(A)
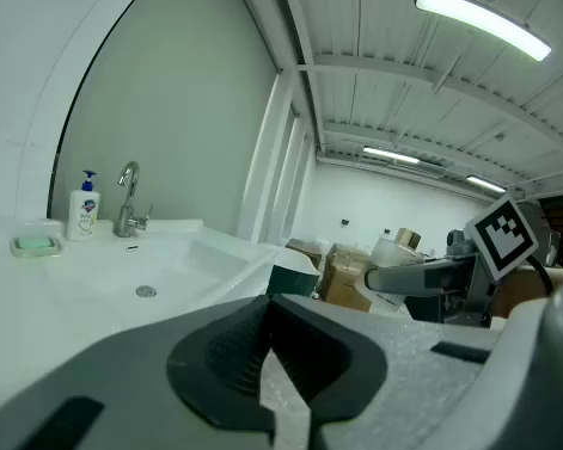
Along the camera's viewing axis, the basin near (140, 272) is 0.54 metres out.
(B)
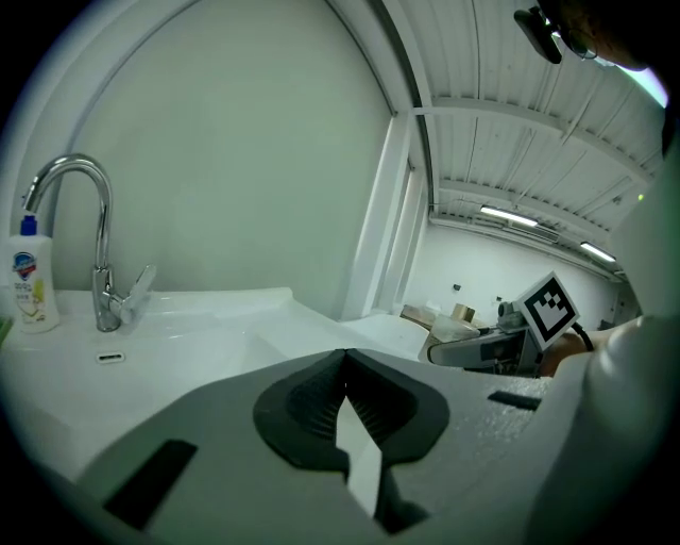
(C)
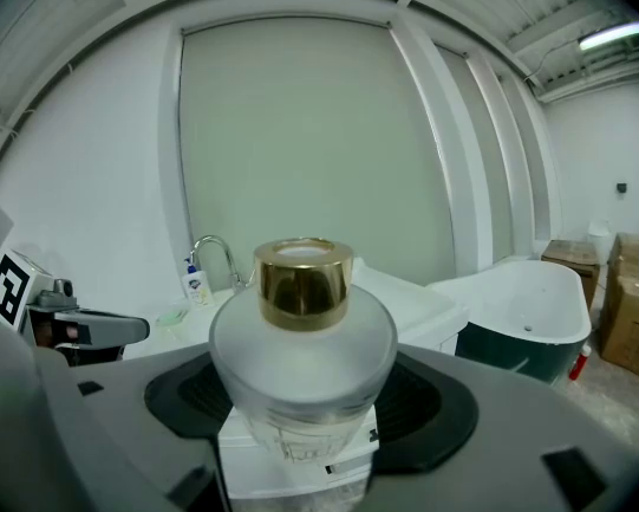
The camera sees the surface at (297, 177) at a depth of 0.82 metres.
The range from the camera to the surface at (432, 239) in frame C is 1.05 metres.
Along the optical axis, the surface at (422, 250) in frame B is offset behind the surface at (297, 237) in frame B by 3.22 metres.
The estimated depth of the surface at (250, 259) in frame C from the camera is 0.81 metres.
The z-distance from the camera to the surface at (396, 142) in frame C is 0.93 metres.
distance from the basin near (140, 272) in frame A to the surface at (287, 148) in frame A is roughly 2.69 metres
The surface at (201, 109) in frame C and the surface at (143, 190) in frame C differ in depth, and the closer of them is the surface at (143, 190) in frame C.
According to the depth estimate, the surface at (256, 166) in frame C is 0.77 metres from the camera.
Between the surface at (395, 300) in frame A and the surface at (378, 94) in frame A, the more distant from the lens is the surface at (378, 94) in frame A.
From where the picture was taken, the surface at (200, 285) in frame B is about 0.42 metres away.
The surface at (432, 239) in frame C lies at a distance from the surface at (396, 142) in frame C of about 0.64 metres.
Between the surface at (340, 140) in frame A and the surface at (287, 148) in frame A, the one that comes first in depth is the surface at (287, 148) in frame A.
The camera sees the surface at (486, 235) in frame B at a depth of 3.26 metres.
